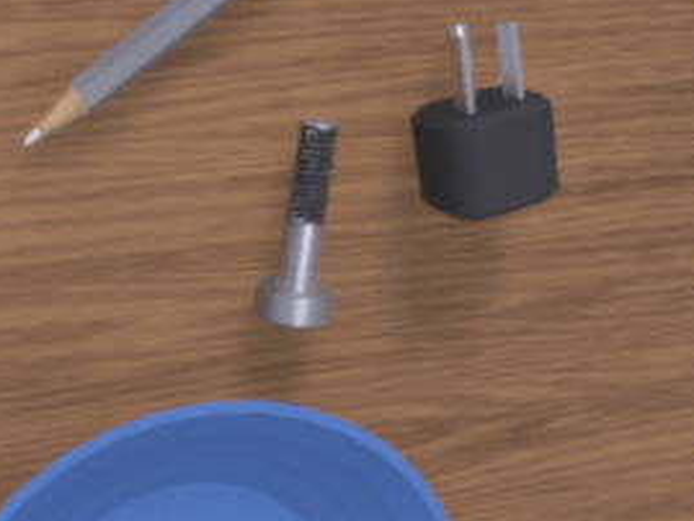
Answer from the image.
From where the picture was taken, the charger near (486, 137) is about 25.5 centimeters away.
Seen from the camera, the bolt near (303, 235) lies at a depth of 25.9 centimeters.
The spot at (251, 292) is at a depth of 27.3 centimeters.
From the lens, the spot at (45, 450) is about 26.2 centimeters away.
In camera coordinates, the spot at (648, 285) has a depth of 32.1 centimeters.
